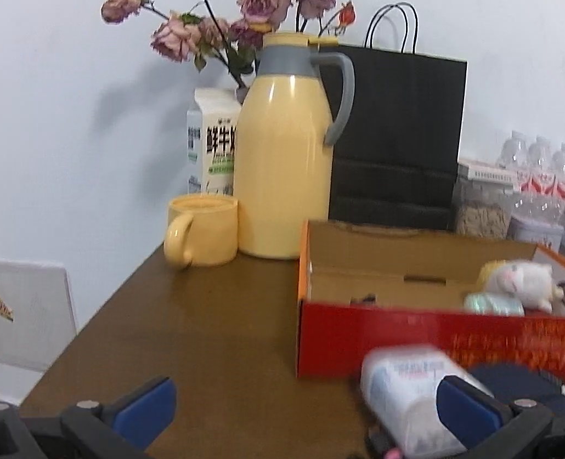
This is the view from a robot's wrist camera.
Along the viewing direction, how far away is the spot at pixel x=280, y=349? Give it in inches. ~13.8 in
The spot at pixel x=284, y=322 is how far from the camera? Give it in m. ~0.399 m
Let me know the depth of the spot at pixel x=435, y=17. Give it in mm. ~687 mm
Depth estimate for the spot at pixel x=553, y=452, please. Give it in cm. ~6.9 cm
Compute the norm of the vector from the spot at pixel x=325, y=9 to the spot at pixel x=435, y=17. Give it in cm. ~28.6 cm
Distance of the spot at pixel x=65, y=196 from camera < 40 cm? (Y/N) N
